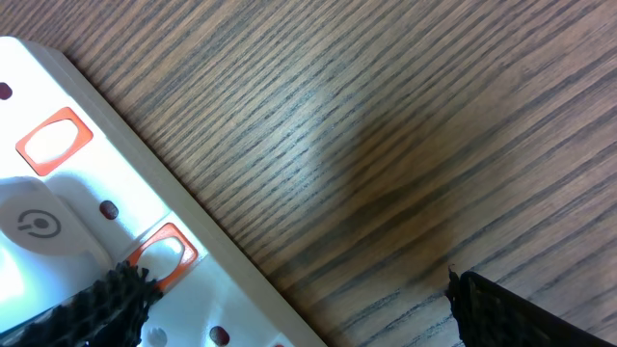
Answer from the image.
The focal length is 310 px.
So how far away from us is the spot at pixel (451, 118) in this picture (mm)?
Depth: 107 millimetres.
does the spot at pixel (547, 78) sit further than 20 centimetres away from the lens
No
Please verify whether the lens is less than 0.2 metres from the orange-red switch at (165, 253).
Yes
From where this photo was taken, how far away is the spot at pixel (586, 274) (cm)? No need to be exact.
10 centimetres or so.
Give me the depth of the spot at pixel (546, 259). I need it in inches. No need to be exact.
It's about 4 inches away.
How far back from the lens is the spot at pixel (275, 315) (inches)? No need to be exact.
Somewhere near 4 inches.
